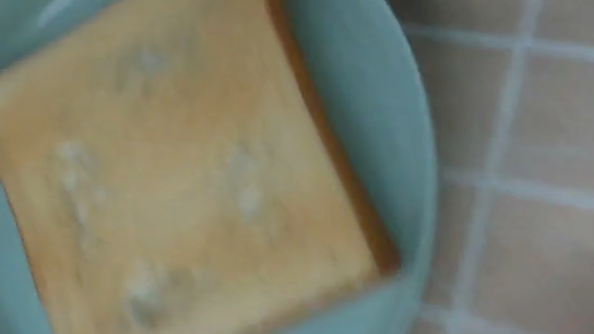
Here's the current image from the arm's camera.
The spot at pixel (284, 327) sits 30.6 cm from the camera.
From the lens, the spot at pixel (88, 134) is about 32.7 cm away.
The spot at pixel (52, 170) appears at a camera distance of 33.0 cm.
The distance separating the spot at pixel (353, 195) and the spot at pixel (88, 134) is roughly 9.3 cm.
